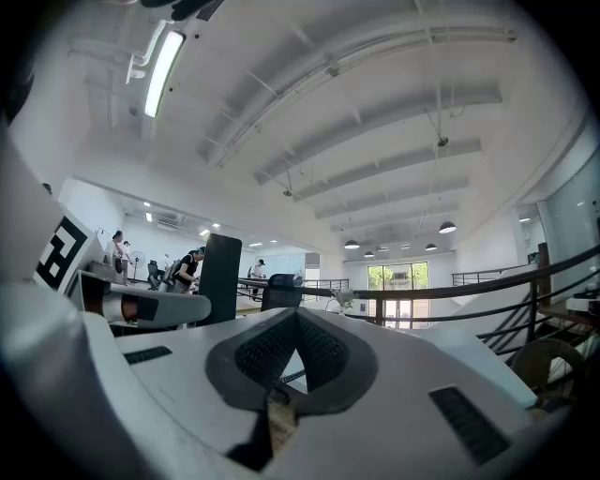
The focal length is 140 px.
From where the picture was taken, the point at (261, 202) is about 4.127 metres away.
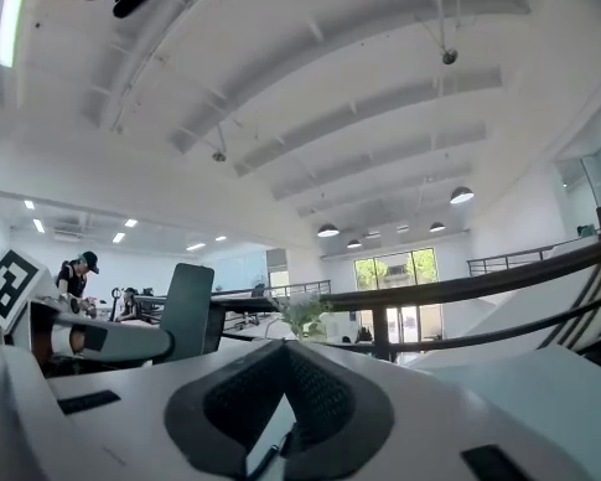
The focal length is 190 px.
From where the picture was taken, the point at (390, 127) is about 3.206 metres away.
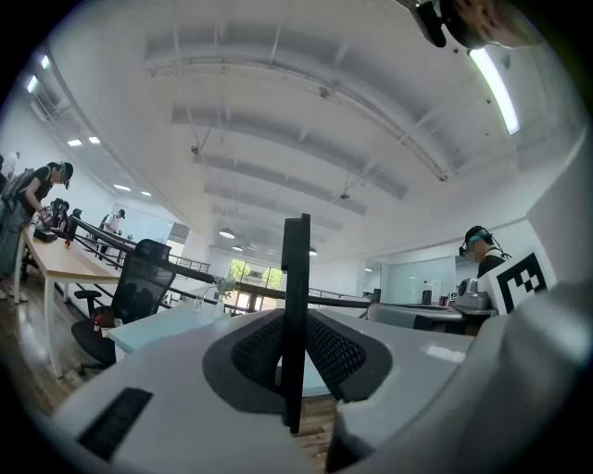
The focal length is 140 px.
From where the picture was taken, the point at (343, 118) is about 1.847 metres away.
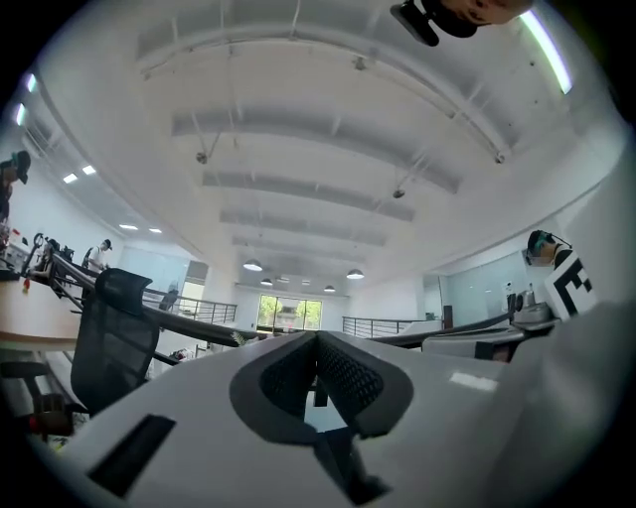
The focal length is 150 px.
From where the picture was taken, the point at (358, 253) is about 5.788 metres away.
